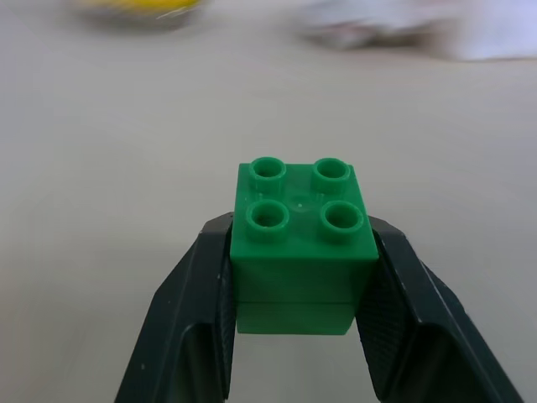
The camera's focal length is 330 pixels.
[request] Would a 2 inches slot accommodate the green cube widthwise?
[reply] Yep.
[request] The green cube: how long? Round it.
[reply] 2 inches.
